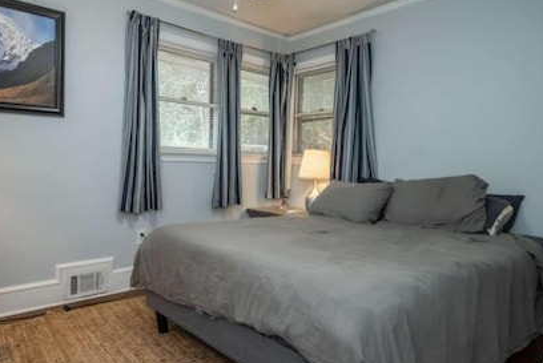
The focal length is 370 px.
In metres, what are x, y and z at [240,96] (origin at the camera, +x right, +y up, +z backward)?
(-0.35, 0.90, -3.83)

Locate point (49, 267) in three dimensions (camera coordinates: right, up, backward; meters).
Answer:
(-1.67, -0.65, -2.57)

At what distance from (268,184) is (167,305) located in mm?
2227

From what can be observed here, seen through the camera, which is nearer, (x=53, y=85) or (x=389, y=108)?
(x=53, y=85)

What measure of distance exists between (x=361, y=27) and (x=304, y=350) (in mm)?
3246

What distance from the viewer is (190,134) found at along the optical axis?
139 inches

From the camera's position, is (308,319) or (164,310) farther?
(164,310)

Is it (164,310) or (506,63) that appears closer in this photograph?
(164,310)

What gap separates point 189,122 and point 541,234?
2.88 m

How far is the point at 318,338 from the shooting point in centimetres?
128

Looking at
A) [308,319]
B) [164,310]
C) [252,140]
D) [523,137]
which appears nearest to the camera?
[308,319]

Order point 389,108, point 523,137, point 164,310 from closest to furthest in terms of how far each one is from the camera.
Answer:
1. point 164,310
2. point 523,137
3. point 389,108

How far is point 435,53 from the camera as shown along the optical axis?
3209 mm

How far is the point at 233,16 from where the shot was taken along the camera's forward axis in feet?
12.2

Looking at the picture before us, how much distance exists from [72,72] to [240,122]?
5.45 ft

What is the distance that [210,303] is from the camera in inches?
68.9

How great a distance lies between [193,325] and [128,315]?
83cm

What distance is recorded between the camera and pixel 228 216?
3.87 meters

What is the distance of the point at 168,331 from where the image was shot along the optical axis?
229 centimetres

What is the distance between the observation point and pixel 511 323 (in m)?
2.03

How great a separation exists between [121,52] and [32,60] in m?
0.70

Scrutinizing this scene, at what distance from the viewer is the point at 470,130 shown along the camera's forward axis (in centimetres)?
304

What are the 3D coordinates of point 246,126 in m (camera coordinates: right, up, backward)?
(-0.30, 0.62, -4.11)
